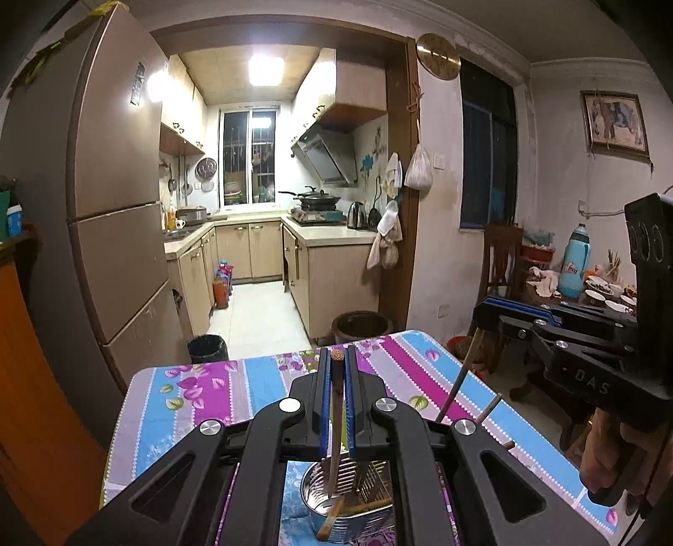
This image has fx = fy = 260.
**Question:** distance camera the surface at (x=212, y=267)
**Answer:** Approximately 2.38m

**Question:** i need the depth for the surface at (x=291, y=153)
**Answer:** Approximately 3.01m

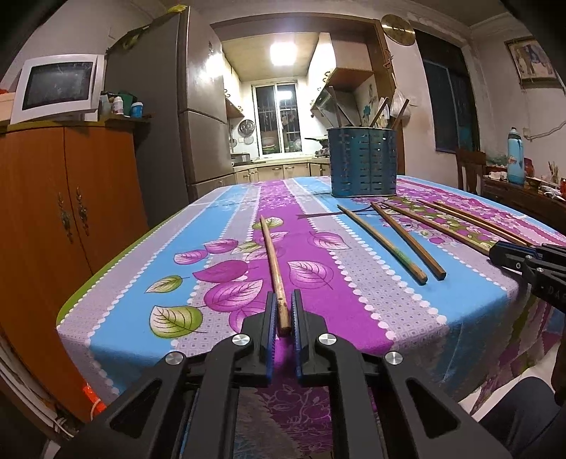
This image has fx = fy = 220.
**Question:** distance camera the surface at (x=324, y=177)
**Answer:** Approximately 0.76m

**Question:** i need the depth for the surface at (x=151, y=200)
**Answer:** Approximately 0.93m

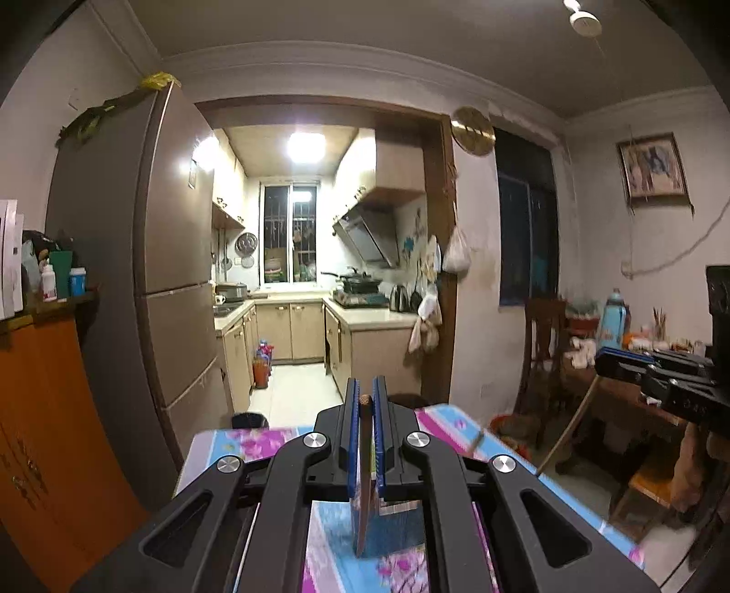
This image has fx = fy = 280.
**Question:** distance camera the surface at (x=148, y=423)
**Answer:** Approximately 0.66m

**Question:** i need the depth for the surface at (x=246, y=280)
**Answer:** Approximately 3.30m

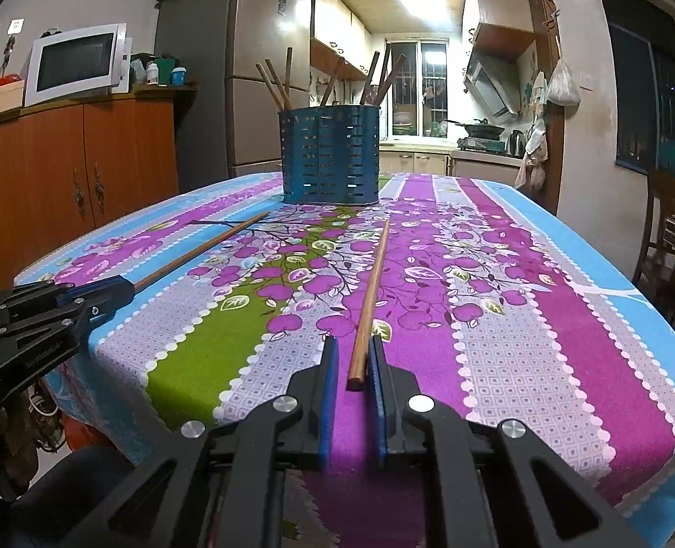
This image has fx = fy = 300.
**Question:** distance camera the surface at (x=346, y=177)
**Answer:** Approximately 0.39m

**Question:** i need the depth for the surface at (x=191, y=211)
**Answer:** Approximately 0.44m

